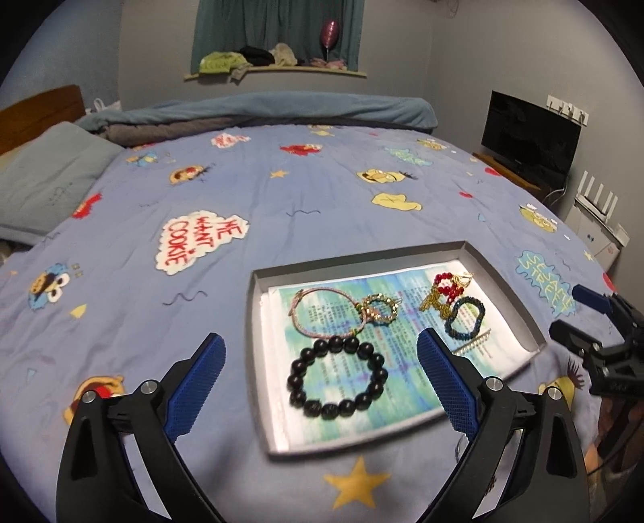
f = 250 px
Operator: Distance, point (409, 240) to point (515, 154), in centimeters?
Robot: 147.6 cm or so.
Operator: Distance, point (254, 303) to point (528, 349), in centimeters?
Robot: 32.6 cm or so.
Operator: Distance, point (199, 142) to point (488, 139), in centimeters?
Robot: 174.8 cm or so.
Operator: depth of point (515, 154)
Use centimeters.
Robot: Close to 109.6 cm.
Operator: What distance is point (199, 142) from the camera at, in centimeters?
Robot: Roughly 74.0 cm from the viewpoint.
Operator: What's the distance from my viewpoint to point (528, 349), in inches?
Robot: Roughly 8.2 in.
